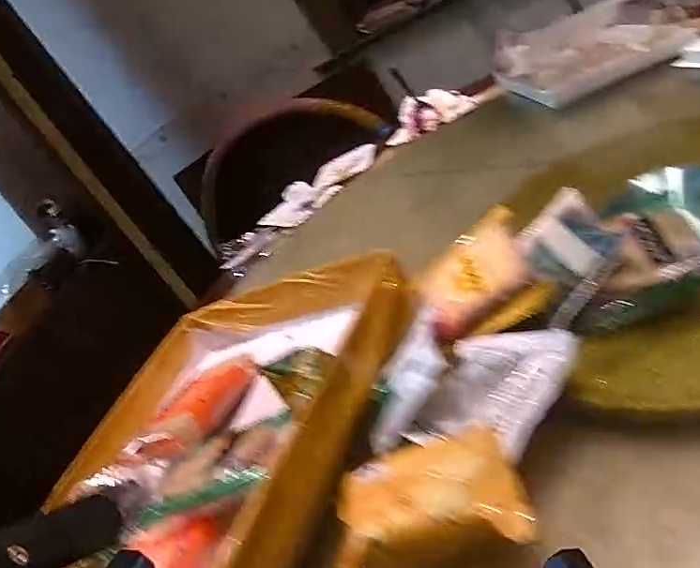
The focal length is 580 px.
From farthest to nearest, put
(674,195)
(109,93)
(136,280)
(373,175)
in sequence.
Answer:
1. (109,93)
2. (136,280)
3. (373,175)
4. (674,195)

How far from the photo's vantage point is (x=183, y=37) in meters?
1.690

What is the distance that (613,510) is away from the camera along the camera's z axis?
0.734ft

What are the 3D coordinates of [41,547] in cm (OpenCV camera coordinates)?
(-9.0, 7.2, 13.6)

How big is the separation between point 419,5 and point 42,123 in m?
1.141

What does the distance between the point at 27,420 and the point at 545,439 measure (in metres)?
1.185

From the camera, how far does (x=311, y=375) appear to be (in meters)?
0.325

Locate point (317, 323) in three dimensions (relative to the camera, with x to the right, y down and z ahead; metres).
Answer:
(-0.025, 0.031, 0.444)

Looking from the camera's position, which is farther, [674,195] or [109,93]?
[109,93]

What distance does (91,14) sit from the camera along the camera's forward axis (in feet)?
5.465

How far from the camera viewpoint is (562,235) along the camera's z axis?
0.311 meters

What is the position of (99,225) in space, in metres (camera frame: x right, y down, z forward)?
(-0.707, -0.193, 1.543)

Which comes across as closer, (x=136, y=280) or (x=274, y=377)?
(x=274, y=377)

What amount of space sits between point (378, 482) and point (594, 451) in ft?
0.363

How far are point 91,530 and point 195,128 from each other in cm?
186.3

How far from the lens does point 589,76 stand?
0.584 metres

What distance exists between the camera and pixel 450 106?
82.8cm

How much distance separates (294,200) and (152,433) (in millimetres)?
581

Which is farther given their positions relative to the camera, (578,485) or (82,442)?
(82,442)

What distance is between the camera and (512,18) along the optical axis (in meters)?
1.488

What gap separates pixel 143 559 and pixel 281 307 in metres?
0.362

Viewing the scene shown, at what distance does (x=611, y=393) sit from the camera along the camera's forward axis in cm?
25.3

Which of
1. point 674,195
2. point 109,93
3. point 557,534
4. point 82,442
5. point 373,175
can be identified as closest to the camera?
point 557,534
